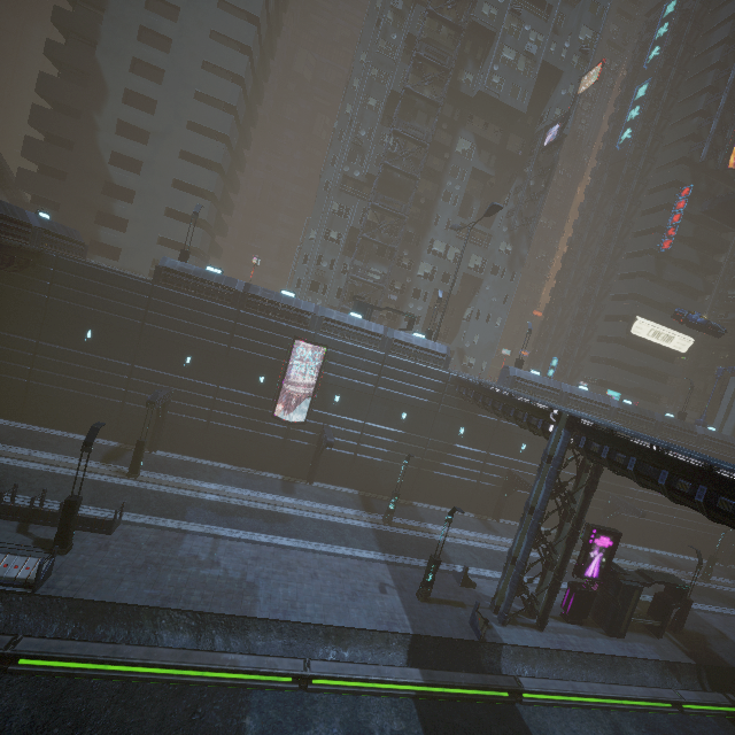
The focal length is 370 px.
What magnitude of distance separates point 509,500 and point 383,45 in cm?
4965

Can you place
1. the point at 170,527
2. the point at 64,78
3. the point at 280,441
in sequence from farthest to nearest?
the point at 64,78 > the point at 280,441 > the point at 170,527

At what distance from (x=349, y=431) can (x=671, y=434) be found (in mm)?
34336

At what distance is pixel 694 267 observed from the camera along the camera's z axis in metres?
50.6

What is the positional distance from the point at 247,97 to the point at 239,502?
142 ft

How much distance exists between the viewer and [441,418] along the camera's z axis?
3241cm

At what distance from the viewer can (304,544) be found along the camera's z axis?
71.2ft

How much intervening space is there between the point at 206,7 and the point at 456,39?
26.0 m

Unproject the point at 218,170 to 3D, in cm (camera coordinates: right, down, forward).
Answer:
(-1653, -2189, 4084)

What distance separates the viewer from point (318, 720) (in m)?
13.4

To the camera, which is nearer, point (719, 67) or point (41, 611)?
point (41, 611)

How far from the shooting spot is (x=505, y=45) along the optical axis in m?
40.0

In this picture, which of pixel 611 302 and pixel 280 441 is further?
pixel 611 302

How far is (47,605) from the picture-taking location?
1373 centimetres

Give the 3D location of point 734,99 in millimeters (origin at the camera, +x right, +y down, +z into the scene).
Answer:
(44368, -32425, 44438)

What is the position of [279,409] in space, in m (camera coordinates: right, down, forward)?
(-6.97, 3.33, 29.17)

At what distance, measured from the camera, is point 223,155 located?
126 ft

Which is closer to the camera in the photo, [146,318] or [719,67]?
[146,318]

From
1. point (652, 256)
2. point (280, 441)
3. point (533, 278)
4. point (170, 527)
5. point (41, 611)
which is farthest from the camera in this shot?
point (533, 278)

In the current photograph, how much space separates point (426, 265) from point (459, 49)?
2321cm

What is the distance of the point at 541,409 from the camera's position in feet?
68.9

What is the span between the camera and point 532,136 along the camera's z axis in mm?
44812

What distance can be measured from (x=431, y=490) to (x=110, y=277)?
3029cm
